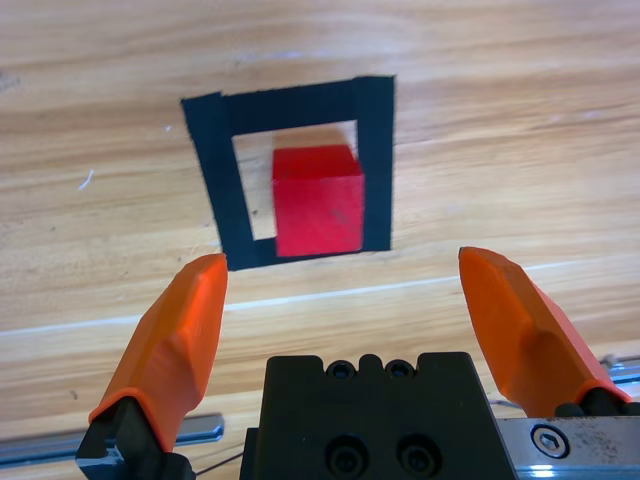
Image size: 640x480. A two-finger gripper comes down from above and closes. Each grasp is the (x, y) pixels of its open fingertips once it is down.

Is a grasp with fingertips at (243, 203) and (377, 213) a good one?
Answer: Yes

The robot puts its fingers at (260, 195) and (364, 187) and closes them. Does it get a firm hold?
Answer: Yes

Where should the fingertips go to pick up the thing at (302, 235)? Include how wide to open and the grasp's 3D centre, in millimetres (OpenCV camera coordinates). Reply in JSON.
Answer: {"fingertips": [[252, 192], [372, 185]], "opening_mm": 62, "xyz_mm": [-3, -28, 203]}

